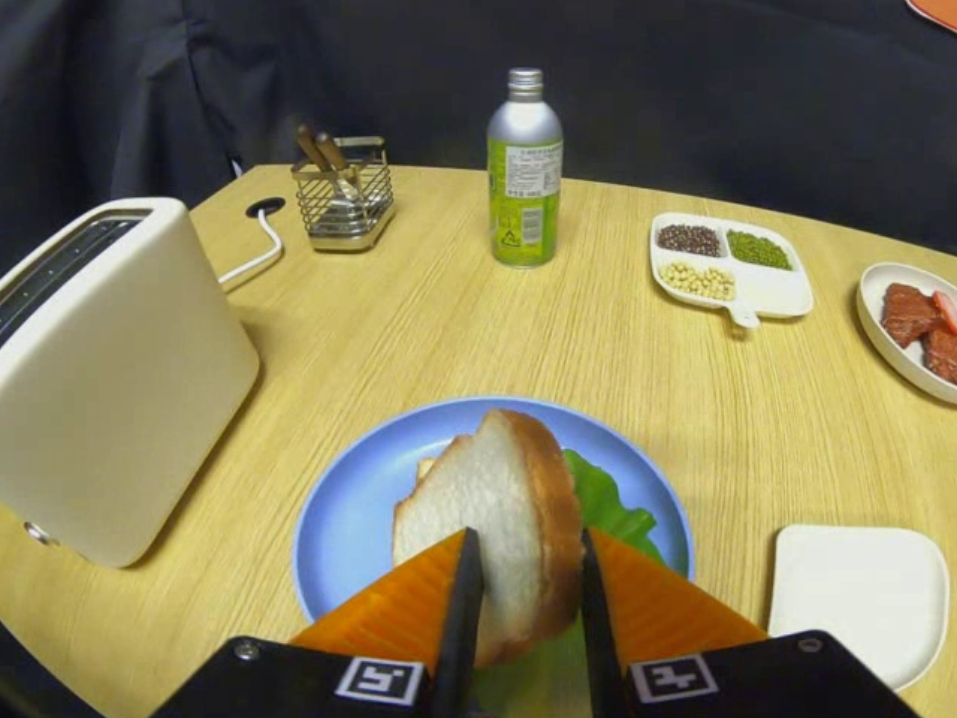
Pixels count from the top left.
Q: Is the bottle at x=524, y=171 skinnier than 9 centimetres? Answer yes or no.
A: Yes
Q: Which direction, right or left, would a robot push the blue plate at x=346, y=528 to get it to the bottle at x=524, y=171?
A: Right
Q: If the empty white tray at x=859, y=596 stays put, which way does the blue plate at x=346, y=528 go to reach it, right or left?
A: Right
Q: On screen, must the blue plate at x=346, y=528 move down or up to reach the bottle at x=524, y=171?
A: Up
